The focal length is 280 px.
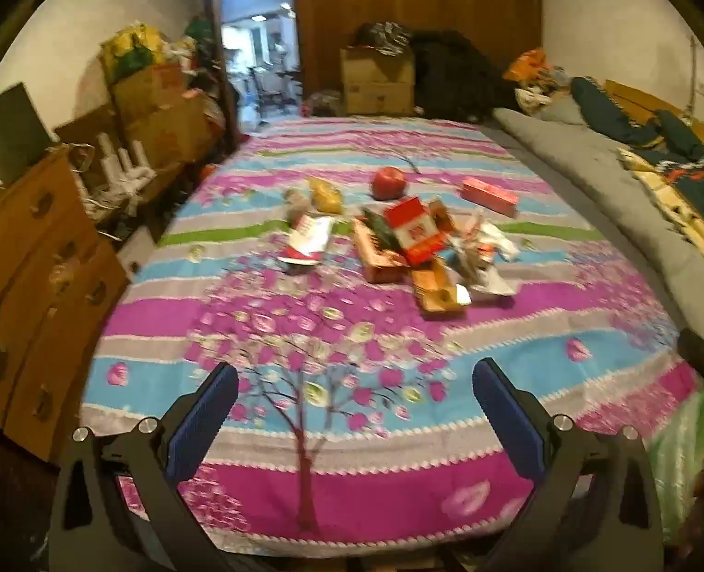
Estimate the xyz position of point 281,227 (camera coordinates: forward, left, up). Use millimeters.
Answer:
(496, 128, 106)

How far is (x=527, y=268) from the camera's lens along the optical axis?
0.405 m

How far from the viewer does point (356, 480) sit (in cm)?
19.6

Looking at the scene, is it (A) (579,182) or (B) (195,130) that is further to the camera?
(B) (195,130)

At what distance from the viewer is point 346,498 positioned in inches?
7.33

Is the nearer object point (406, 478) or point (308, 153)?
point (406, 478)

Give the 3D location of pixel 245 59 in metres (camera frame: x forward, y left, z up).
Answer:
(3.149, 1.710, 3.574)

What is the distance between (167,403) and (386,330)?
26.6 centimetres

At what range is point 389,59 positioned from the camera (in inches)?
50.07

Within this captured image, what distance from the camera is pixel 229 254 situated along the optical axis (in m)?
0.446

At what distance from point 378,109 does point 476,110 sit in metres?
0.634

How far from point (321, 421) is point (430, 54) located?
6.567 ft

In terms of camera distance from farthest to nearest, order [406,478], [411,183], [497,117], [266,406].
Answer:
[497,117] > [411,183] > [266,406] > [406,478]

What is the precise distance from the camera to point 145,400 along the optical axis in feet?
0.791

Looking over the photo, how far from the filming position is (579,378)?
25.2 cm

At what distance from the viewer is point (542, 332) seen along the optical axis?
0.302 metres

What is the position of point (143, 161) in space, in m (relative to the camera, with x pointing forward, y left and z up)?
(1.053, 1.077, 0.642)

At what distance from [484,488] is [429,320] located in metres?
0.204

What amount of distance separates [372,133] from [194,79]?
1442 millimetres

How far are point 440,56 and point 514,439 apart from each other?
6.661 feet

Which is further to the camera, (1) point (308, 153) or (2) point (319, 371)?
(1) point (308, 153)

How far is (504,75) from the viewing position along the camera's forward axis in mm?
1337

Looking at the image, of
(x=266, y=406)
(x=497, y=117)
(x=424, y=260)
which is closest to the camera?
(x=266, y=406)
